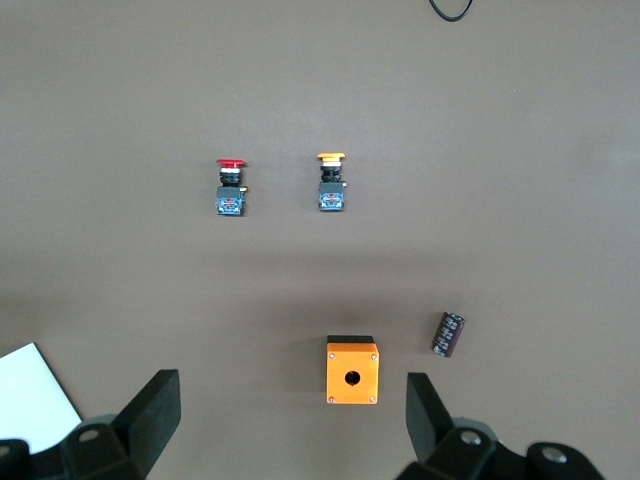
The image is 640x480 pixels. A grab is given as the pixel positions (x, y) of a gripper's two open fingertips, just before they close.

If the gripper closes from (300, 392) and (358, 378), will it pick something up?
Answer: No

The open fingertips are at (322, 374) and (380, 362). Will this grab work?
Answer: Yes

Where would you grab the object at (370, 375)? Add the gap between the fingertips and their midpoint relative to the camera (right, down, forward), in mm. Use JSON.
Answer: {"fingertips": [[320, 367], [381, 367]], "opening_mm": 90, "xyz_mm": [42, 186, 570]}

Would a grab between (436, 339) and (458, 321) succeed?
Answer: No

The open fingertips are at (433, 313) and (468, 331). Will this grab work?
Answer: Yes

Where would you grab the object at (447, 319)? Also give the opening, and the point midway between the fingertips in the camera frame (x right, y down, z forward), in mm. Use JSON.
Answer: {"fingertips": [[429, 328], [462, 339]], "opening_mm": 55, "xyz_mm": [188, 141, 589]}

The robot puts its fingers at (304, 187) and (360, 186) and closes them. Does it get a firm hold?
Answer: Yes

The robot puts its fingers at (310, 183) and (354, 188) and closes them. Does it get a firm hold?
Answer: Yes

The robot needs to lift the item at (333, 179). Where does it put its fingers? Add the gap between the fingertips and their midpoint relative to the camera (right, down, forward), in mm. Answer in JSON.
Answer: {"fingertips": [[312, 183], [351, 181]], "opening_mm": 56, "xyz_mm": [14, -85, 558]}

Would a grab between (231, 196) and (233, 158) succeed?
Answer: No

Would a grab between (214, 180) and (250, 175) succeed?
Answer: Yes

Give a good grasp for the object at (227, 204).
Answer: [[214, 187], [254, 189]]

